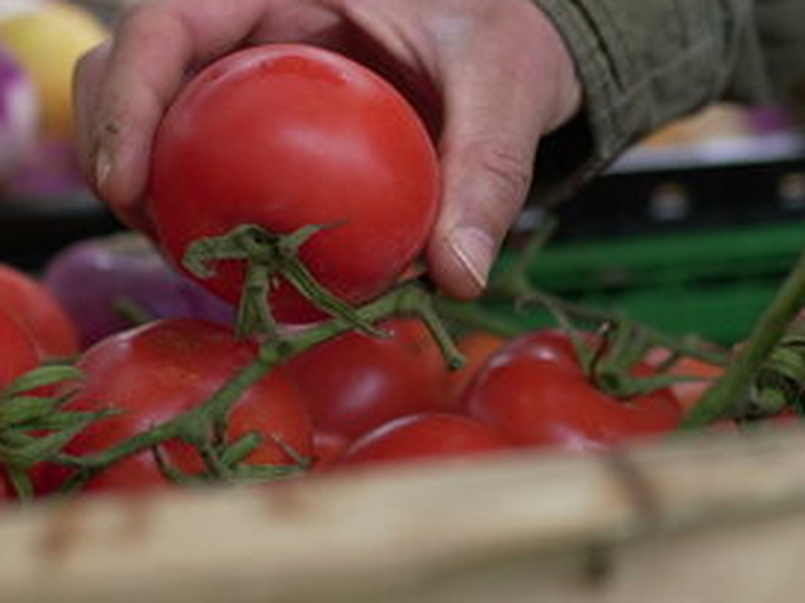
The z-distance from the camera to the red tomato located at <297, 169> is 759 mm.
In this image, the depth of point <202, 134> is roughly 771 mm.
Measured from the camera, the closer of point <190, 406> and point <714, 184> is point <190, 406>.
Relative to the camera, point <676, 42> sits at a depth of 912 mm.
distance from the red tomato located at <297, 169> to point <202, 134> is roughly 30 mm
